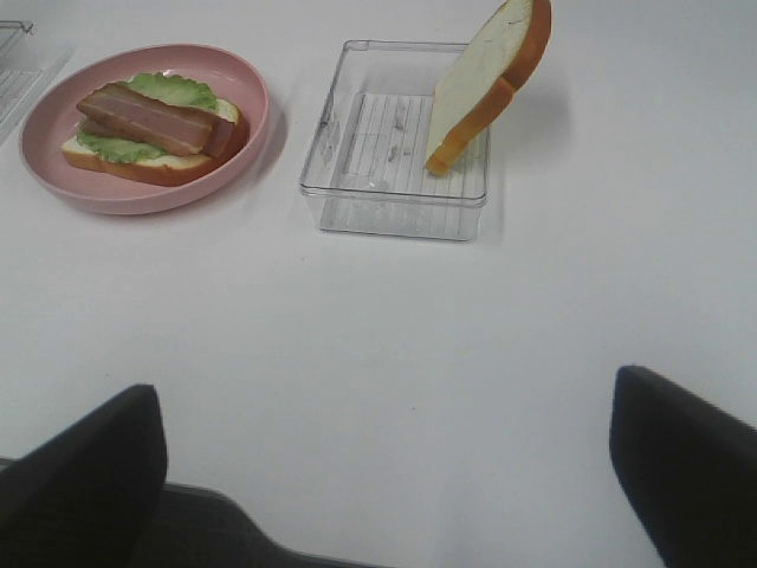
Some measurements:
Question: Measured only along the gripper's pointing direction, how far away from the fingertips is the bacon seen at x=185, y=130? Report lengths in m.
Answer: The fingertips would come level with the bacon seen at x=185, y=130 after a forward move of 0.378 m.

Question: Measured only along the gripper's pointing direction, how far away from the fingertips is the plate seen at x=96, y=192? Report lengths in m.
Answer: The fingertips would come level with the plate seen at x=96, y=192 after a forward move of 0.371 m.

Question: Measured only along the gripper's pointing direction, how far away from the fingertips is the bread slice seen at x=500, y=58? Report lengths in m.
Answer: The fingertips would come level with the bread slice seen at x=500, y=58 after a forward move of 0.333 m.

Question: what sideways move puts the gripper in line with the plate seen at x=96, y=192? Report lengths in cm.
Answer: I need to move sideways to line up with the plate seen at x=96, y=192, and the move is 21.9 cm left.

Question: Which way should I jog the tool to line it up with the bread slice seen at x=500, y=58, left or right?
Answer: To grasp the bread slice seen at x=500, y=58, the jaws have to slide right.

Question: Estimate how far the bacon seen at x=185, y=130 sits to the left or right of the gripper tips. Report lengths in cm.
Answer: The left/right gap between the gripper fingers and the bacon seen at x=185, y=130 measures 14.5 cm left.

